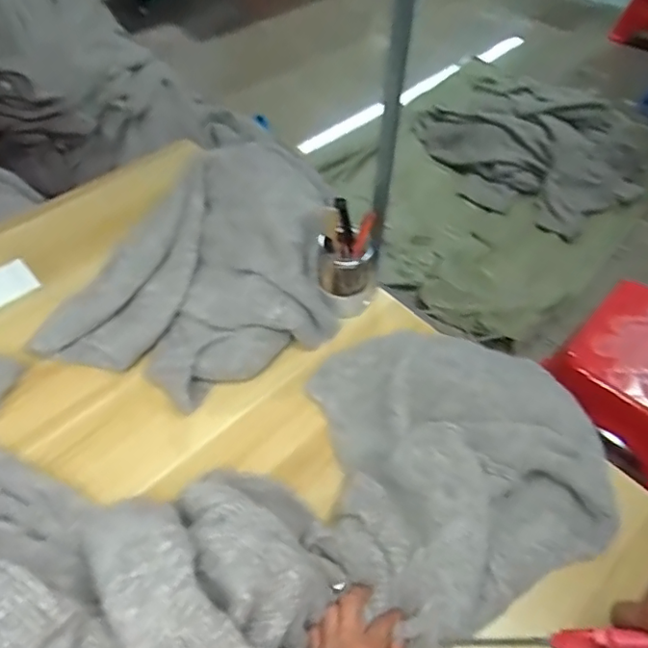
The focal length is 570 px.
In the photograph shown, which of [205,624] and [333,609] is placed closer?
[205,624]

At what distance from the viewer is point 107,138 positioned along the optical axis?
4.545ft

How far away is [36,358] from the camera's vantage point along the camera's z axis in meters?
0.750

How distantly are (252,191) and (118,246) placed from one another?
20.9 cm

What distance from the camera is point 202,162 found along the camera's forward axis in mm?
829

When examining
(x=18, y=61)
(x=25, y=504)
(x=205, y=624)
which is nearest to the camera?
(x=205, y=624)

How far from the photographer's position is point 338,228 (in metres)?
0.759

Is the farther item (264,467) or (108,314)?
(108,314)

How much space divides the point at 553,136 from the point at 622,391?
53.16 inches

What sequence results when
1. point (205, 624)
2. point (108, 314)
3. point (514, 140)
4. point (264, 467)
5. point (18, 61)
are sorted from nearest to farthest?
1. point (205, 624)
2. point (264, 467)
3. point (108, 314)
4. point (18, 61)
5. point (514, 140)

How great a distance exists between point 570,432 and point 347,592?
0.318 meters

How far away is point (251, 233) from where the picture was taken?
30.54 inches

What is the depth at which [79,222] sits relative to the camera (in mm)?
923

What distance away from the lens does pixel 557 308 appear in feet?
5.642

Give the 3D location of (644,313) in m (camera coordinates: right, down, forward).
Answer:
(0.631, -0.022, 1.124)

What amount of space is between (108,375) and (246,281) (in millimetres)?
214

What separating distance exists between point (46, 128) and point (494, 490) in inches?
49.75

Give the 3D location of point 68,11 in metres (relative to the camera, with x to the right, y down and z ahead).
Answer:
(-0.632, -0.775, 1.363)

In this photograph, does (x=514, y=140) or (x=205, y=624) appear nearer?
(x=205, y=624)

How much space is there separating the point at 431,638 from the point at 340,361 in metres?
0.337

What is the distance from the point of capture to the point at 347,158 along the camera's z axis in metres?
2.129

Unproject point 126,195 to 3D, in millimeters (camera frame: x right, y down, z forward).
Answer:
(-333, -216, 942)

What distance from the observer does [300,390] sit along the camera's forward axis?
28.93 inches
